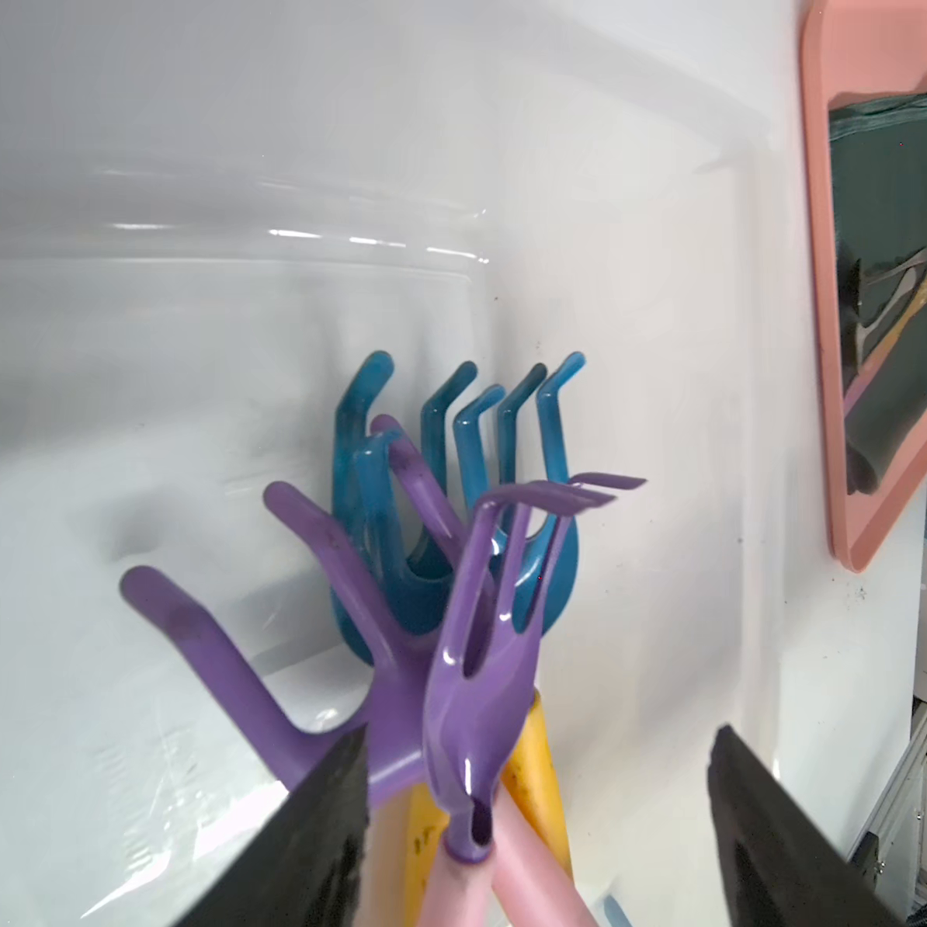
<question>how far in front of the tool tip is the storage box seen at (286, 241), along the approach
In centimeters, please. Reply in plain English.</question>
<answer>Along the gripper's pointing direction, the storage box seen at (286, 241) lies ahead of the fingertips by 8.7cm.</answer>
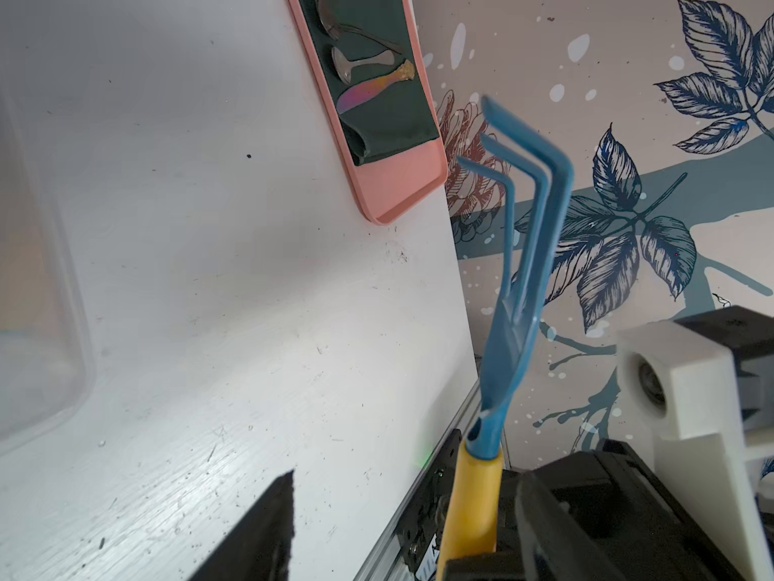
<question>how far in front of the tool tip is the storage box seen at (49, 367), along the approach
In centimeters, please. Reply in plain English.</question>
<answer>Along the gripper's pointing direction, the storage box seen at (49, 367) lies ahead of the fingertips by 8.2cm.</answer>
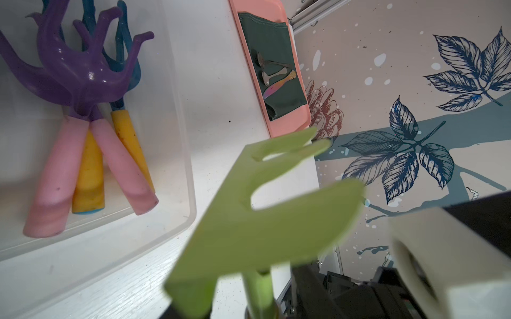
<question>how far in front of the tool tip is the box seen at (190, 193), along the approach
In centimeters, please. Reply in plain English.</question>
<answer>Along the gripper's pointing direction, the box seen at (190, 193) lies ahead of the fingertips by 16.9cm.</answer>
